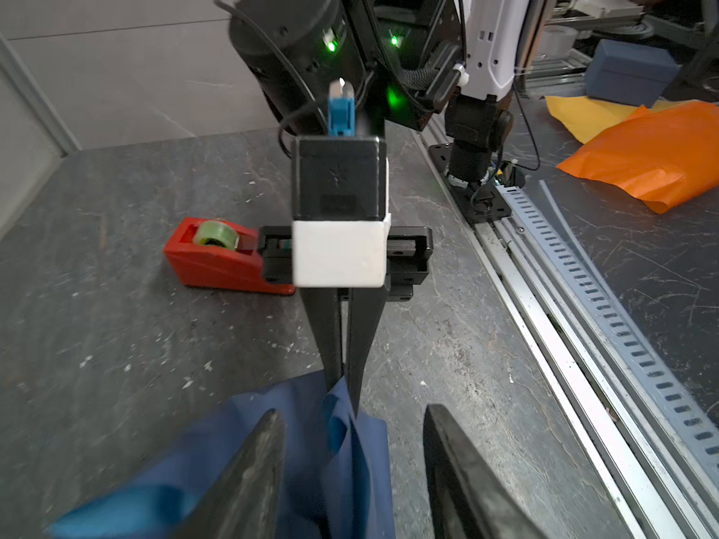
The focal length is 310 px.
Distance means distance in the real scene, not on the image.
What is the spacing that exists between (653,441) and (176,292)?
53.4cm

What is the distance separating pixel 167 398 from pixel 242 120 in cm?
59.1

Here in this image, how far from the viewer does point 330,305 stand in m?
0.171

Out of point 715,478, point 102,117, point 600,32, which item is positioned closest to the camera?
point 715,478

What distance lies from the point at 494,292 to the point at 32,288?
617 millimetres

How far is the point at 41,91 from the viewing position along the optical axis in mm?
579

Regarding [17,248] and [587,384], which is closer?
[587,384]

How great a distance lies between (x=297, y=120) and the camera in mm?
168

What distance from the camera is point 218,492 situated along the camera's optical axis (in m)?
0.066

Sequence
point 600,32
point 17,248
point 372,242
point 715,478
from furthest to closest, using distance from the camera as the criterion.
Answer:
point 600,32, point 17,248, point 715,478, point 372,242

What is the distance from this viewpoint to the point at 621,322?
14.70 inches

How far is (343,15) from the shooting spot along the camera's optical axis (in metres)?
0.158

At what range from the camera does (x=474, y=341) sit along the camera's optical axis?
0.362 meters

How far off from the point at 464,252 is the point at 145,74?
689 millimetres

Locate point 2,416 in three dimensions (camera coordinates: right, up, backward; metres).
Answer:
(-0.364, -0.140, -0.320)

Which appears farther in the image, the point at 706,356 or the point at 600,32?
the point at 600,32

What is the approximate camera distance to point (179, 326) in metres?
0.380

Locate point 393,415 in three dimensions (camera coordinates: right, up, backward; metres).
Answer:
(0.032, -0.133, -0.315)

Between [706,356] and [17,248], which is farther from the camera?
[17,248]

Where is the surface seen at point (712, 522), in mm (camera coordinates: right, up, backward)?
(279, -187, -265)

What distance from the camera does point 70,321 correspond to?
387 millimetres

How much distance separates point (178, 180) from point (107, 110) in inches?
10.14

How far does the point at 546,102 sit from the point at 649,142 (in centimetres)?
25.3
